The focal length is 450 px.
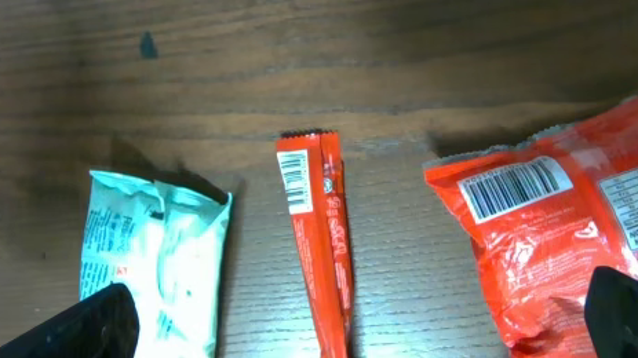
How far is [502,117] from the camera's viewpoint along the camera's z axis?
22.0 centimetres

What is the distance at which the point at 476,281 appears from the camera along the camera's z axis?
22.5cm

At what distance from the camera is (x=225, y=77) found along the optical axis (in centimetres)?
25.0

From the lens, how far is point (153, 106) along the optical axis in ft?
0.851

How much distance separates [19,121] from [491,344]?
296mm

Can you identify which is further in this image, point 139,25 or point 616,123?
point 139,25

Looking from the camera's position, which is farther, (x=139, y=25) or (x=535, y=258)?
(x=139, y=25)

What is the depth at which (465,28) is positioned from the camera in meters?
0.223

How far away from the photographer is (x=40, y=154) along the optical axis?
0.275 m

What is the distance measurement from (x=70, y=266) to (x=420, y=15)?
244 mm

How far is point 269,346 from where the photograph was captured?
0.249 m

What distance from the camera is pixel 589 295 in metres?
0.094

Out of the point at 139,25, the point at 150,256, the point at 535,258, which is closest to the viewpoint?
the point at 535,258

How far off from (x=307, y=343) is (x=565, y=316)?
0.421 ft

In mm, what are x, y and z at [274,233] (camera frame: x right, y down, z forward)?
(-23, 29, 247)

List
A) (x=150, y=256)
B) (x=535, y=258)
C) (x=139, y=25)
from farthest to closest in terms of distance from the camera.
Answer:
(x=139, y=25)
(x=150, y=256)
(x=535, y=258)

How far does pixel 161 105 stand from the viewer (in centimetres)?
25.8

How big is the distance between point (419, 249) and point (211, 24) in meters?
0.168

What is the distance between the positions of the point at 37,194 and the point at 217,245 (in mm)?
126

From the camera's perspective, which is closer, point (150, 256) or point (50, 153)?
point (150, 256)

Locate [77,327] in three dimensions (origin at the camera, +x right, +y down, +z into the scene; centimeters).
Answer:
(-4.2, 2.5, 8.2)

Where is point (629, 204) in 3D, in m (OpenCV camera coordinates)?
(0.129, 0.011, 0.178)

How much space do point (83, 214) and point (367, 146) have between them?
0.169 metres
